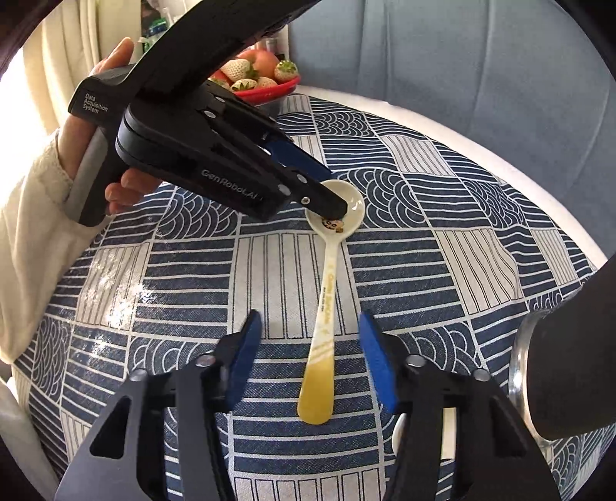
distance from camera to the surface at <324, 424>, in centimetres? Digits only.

9.5

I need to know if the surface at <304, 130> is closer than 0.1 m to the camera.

No

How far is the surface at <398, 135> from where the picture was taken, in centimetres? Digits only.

24.9

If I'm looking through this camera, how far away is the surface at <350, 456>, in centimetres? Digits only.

8.4

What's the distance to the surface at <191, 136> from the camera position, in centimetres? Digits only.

7.7

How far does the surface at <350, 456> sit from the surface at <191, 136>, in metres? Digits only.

0.161

